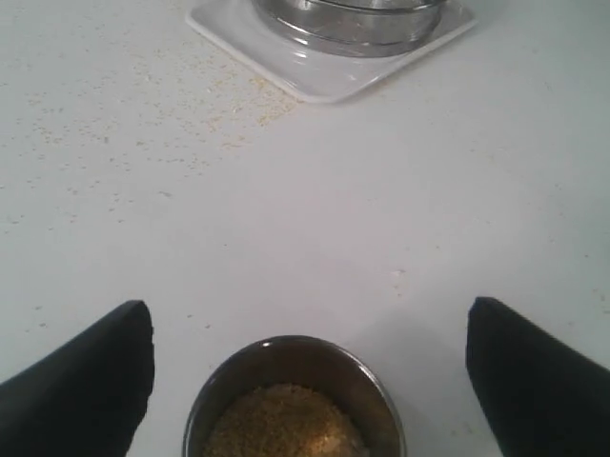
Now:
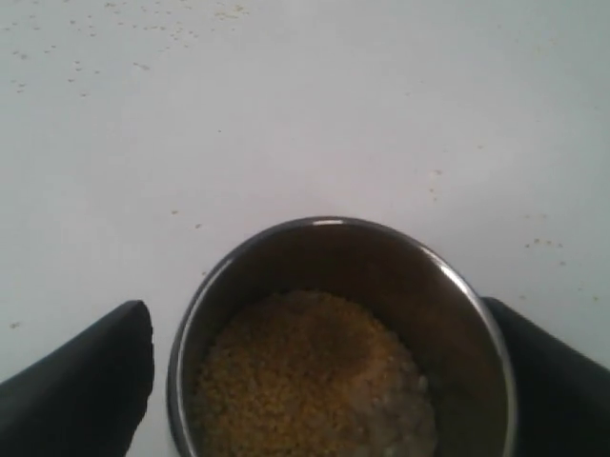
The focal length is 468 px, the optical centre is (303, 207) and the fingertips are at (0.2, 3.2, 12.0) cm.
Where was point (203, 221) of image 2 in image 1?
[211, 321]
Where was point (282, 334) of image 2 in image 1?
[262, 420]
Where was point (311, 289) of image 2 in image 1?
[286, 383]
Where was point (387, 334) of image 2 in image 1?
[342, 417]
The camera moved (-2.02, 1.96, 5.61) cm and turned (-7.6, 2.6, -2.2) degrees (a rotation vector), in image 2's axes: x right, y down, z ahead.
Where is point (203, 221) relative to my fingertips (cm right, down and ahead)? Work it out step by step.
In image 1: (211, 321)
Lens distortion: small
Without the rotation = (211, 321) rotated by (7.6, -2.6, 2.2) degrees = (188, 254)
Shift in y = 254 − 221 = 33 px
Pixels from centre = 254 − 207 = 47 px
Depth = (focal length × move down − pixels from centre × move ahead) ÷ shift = (468 × 1.96 − 47 × 5.61) ÷ 33 = (917.28 − 263.67) ÷ 33 = 653.61 ÷ 33 = 19.8 cm
Right of the camera = (x − centre x) × depth ÷ focal length = (203 − 303) × 19.8 ÷ 468 = -4.2 cm
Down from the camera = (y − centre y) × depth ÷ focal length = (221 − 207) × 19.8 ÷ 468 = 0.6 cm
From the fingertips = (right, down, depth) − fingertips = (-4.2, 0.6, 19.8) − (0.2, 3.2, 12.0) = (-4.4, -2.6, 7.8) cm
Between the fingers? no
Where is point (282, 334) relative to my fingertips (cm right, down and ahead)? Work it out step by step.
In image 1: (262, 420)
Lens distortion: small
Without the rotation = (262, 420) rotated by (7.6, -2.6, 2.2) degrees = (236, 348)
Shift in x = 236 − 282 = -46 px
Pixels from centre = 236 − 303 = -67 px
Depth = (focal length × move right − pixels from centre × move ahead) ÷ shift = (468 × (-2.02) − (-67) × 5.61) ÷ (-46) = (-945.36 − (-375.87)) ÷ (-46) = -569.49 ÷ (-46) = 12.4 cm
Right of the camera = (x − centre x) × depth ÷ focal length = (282 − 303) × 12.4 ÷ 468 = -0.6 cm
Down from the camera = (y − centre y) × depth ÷ focal length = (334 − 207) × 12.4 ÷ 468 = 3.4 cm
From the fingertips = (right, down, depth) − fingertips = (-0.6, 3.4, 12.4) − (0.2, 3.2, 12.0) = (-0.8, 0.2, 0.4) cm
Between the fingers? yes
